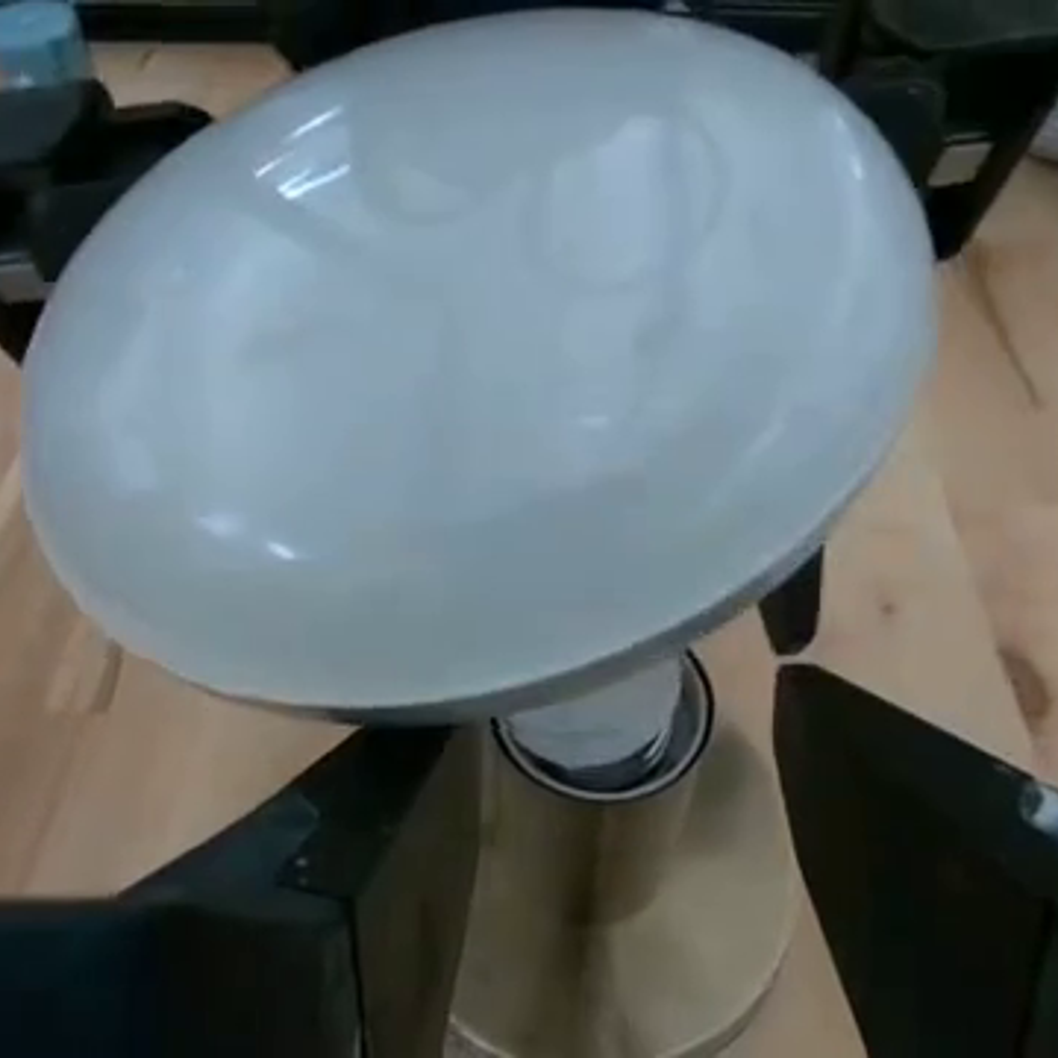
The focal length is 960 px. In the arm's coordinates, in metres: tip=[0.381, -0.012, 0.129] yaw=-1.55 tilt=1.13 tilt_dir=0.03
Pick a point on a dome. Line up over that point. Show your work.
Dome: pixel (483, 348)
Where the gripper would land: (633, 700)
Error right in the image ≈ -0.016 m
Error up in the image ≈ 0.011 m
Image right, in the arm's axes = (cos(yaw), sin(yaw)) = (cos(-1.55), sin(-1.55)) = (0.021, -1.000)
Image up, in the arm's axes = (-sin(yaw), cos(yaw)) = (1.000, 0.021)
Move = error right × image right + error up × image up = -0.016 × (0.021, -1.000) + 0.011 × (1.000, 0.021) = (0.011, 0.016) m
Goal = tip + move = (0.381, -0.012) + (0.011, 0.016) = (0.392, 0.004) m
Length of the move = √(0.011² + 0.016²) = 0.019 m
Lined up already (within 0.02 m)? 0.019 < 0.02, so yes
